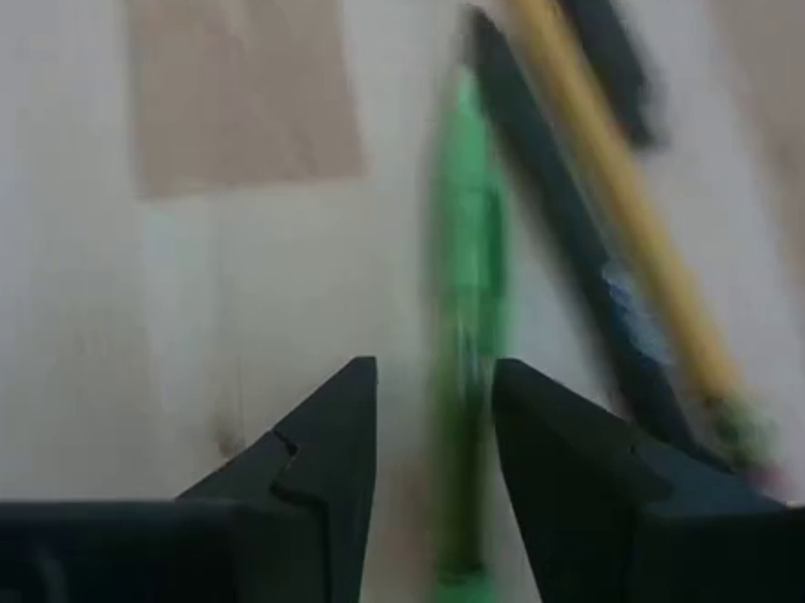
Question: In the wrist camera's image, what's the vertical gap between the yellow pencil at (618, 184) and the gripper's pointing direction (centimeters)?
Answer: up by 3.1

Question: Give me the fingertip distance to the green pen at (468, 275). (Unit: centimeters) Leave out the unit.
Answer: 2.0

Question: Sideways, where's the black pen at (580, 266) compared to the fingertips (centimeters)?
Answer: right by 2.9

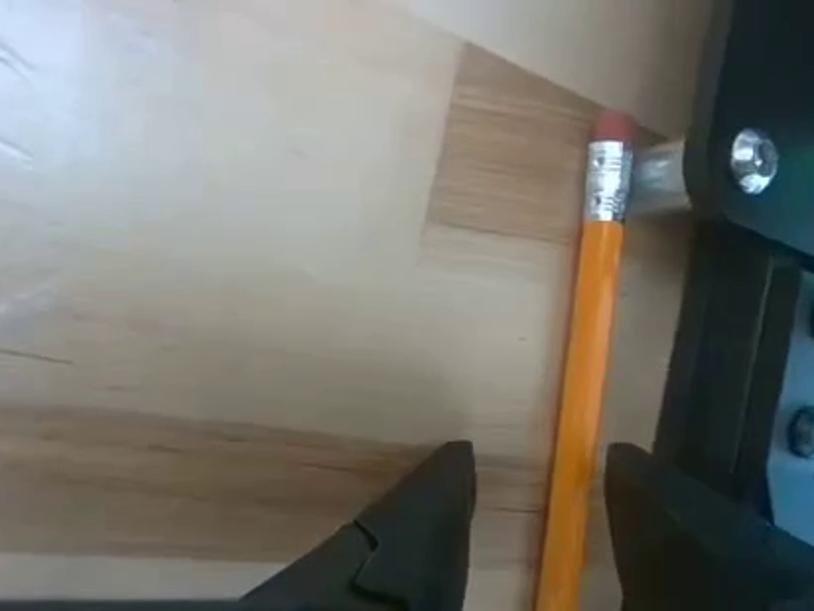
Question: In the wrist camera's image, what's the vertical gap between the orange pencil at (594, 296) and the gripper's pointing direction (centimeters)?
Answer: up by 2.7

Question: Sideways, where's the orange pencil at (594, 296) compared to the fingertips (centimeters)?
Answer: right by 1.0

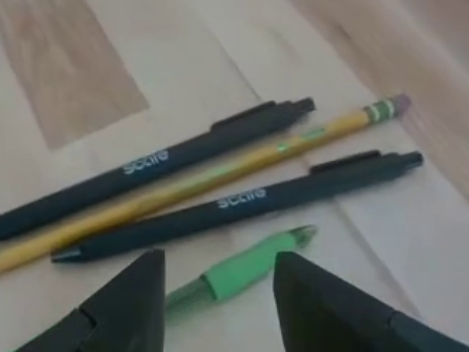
Question: In the wrist camera's image, what's the vertical gap between the green pen at (241, 269) and the gripper's pointing direction (centimeters)?
Answer: down by 2.8

Question: Sideways, where's the green pen at (241, 269) compared to the fingertips (centimeters)?
Answer: right by 1.2

